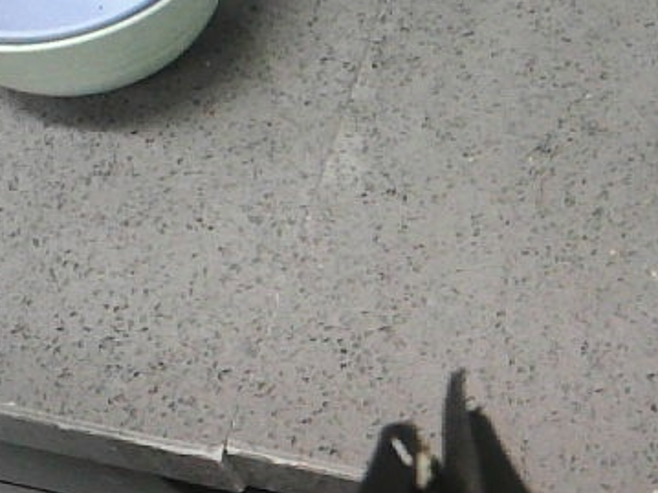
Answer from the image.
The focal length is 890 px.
Input: distance from camera to the spot at pixel (48, 292)?
a. 13 inches
b. 22 inches
Output: a
Input: Work out how far the spot at pixel (521, 165) is from the spot at pixel (537, 77).
a. 2 inches
b. 3 inches
Output: a
Input: Please tell me the depth of the spot at pixel (198, 383) as seen from the camera.
a. 7 inches
b. 12 inches
c. 22 inches
d. 38 inches
Output: b
Input: For this image, determine the depth of the spot at pixel (129, 26).
a. 48 inches
b. 31 inches
c. 13 inches
d. 20 inches
Output: c
Input: Let me check the distance from the spot at pixel (48, 292) to the spot at pixel (198, 383). Roughly is fine.
Output: 3 inches
Input: Length of the straight line joining the spot at pixel (151, 112) and the spot at pixel (440, 44)?
a. 5 inches
b. 7 inches
Output: a
Input: the camera and the spot at pixel (521, 165) less than 6 inches apart?
a. No
b. Yes
Output: a
